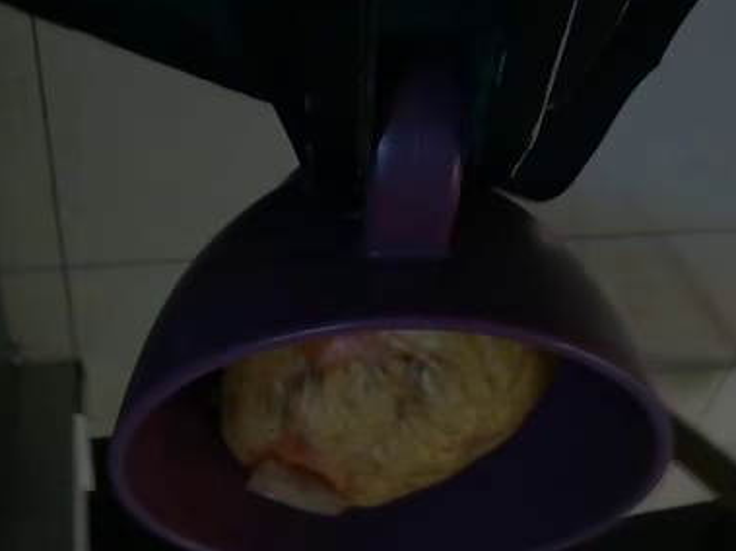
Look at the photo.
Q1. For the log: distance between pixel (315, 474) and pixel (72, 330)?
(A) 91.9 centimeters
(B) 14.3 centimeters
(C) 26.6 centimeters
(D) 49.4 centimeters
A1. A

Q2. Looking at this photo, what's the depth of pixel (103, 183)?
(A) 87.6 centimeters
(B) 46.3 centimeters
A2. A

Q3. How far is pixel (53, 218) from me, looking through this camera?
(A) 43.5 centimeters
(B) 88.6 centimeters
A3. B

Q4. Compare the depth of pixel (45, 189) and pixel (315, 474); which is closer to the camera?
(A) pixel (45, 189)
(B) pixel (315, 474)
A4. B

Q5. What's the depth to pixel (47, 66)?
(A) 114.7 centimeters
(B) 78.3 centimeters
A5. B

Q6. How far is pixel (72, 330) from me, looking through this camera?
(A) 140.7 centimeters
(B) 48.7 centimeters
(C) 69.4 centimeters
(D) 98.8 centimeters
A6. D

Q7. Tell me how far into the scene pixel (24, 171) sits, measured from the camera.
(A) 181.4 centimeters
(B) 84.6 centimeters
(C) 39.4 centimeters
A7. B

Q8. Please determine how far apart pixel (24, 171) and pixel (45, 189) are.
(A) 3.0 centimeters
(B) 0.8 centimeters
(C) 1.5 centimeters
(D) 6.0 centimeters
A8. A

